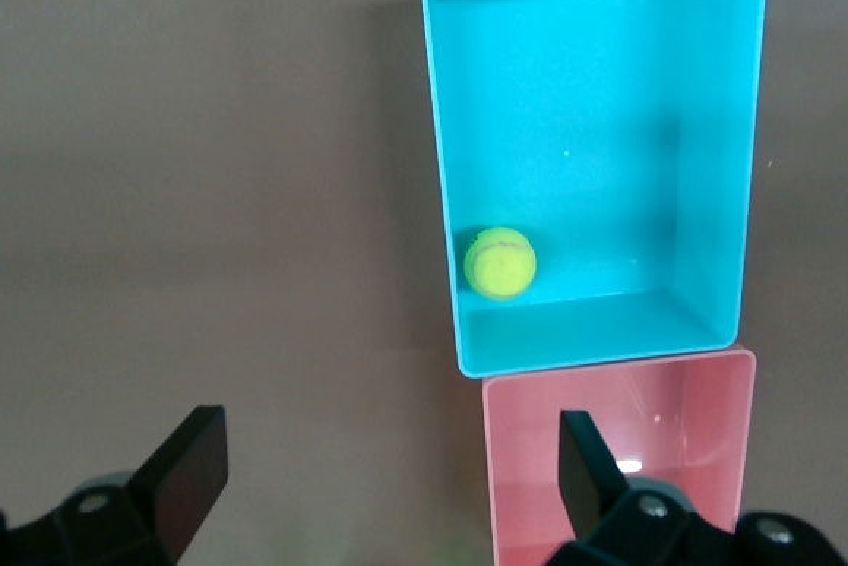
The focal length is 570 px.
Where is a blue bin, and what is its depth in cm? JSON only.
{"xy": [709, 144], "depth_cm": 47.0}
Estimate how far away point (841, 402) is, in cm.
62.9
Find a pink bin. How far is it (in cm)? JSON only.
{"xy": [724, 451], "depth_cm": 54.3}
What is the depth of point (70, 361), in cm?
56.1
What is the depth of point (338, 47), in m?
0.48
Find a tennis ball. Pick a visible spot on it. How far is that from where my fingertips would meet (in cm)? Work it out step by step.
Where the fingertips would meet: at (397, 423), depth ~ 16.4 cm
Tennis ball: at (500, 262), depth ~ 49.1 cm
Ahead = object depth - fingertip depth = 49.1 - 16.4 = 32.7 cm
Right of the fingertips ~ 6.8 cm
Down from the fingertips ~ -2.1 cm
Total distance = sqrt(ahead**2 + right**2 + down**2) = sqrt(32.7**2 + 6.8**2 + (-2.1)**2) = 33.5 cm
